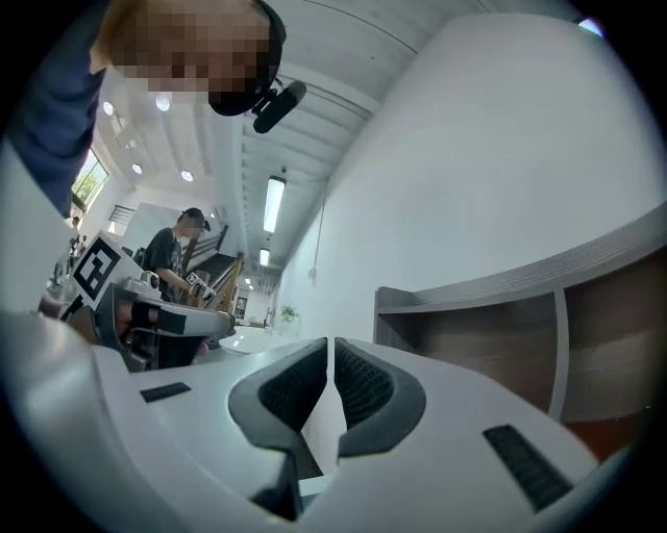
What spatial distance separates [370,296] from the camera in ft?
1.927

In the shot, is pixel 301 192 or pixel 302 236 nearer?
pixel 301 192

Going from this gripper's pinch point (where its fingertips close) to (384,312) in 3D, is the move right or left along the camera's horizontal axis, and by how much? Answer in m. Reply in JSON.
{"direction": "right", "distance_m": 0.112}

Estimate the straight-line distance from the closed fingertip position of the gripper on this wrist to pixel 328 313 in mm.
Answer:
823

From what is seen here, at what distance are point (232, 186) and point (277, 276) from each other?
3.083 metres

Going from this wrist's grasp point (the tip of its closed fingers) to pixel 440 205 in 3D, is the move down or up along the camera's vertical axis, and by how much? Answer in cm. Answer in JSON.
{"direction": "up", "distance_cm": 21.9}

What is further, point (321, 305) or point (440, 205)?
point (321, 305)

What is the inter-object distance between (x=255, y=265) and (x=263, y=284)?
60.2 centimetres

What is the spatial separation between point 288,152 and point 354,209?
48.68 inches

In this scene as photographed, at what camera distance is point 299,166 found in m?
1.646

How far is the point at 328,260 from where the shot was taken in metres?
1.108

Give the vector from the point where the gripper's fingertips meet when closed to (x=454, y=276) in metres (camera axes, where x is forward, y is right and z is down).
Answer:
(0.206, 0.285, -0.024)

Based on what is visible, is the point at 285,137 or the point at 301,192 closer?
the point at 285,137

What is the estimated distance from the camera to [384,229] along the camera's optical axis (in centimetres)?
61.0

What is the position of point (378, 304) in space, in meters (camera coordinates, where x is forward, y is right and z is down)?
(0.343, 0.100, 0.092)

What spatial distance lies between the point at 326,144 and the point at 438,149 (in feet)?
4.435

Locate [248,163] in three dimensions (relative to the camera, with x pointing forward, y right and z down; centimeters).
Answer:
(160.9, -105.2, -122.8)

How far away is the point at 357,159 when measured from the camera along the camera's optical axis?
1.063 m

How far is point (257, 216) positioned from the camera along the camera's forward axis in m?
2.589

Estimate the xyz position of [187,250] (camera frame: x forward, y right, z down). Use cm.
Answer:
(301.5, -358.4, -32.8)

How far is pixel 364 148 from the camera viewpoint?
3.293ft

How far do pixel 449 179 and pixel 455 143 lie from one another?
137mm

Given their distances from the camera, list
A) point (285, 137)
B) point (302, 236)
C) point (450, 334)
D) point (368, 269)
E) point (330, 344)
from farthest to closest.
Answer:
point (302, 236), point (285, 137), point (330, 344), point (368, 269), point (450, 334)

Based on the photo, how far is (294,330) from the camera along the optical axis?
1510 mm

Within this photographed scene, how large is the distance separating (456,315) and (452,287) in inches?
2.51

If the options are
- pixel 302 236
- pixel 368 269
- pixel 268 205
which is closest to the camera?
pixel 368 269

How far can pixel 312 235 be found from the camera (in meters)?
1.815
